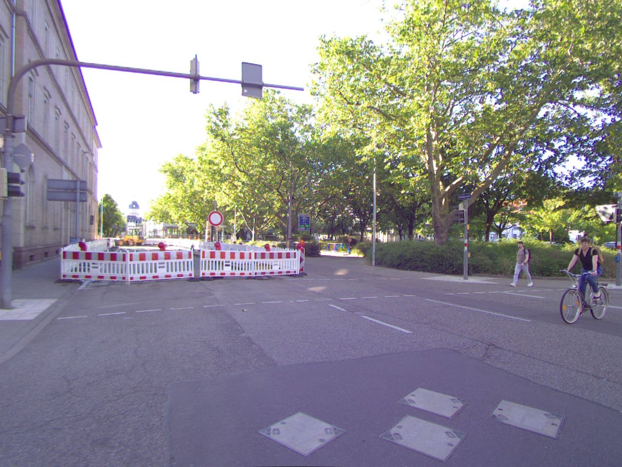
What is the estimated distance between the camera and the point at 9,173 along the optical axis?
778 cm

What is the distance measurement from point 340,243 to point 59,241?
26.4 meters

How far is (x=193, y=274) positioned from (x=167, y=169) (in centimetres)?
6263

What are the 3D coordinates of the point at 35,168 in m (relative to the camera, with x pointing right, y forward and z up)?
(-13.46, 18.27, 3.04)

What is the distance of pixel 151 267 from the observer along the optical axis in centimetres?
2007

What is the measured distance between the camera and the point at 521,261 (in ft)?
48.7

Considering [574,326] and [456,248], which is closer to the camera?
[574,326]

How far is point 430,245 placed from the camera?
19331 mm

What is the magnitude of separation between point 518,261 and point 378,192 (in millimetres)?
22722

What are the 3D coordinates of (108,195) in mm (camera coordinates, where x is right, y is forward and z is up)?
(-40832, 75996, 7445)

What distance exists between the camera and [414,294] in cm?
1111

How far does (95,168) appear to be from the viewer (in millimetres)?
50595

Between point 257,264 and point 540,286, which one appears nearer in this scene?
point 540,286

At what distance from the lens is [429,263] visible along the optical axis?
19022 millimetres

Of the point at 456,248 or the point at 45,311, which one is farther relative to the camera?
the point at 456,248

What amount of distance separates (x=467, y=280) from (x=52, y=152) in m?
22.9

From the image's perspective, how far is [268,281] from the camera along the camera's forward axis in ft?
44.1

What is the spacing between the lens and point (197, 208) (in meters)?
72.2

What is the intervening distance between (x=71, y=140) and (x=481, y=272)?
30351 millimetres

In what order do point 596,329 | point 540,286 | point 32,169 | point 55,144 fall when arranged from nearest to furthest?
point 596,329, point 540,286, point 32,169, point 55,144

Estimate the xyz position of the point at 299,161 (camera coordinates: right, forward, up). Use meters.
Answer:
(-1.03, 32.79, 5.89)

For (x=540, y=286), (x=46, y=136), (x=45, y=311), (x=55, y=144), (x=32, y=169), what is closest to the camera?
(x=45, y=311)

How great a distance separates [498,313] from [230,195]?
37.6m
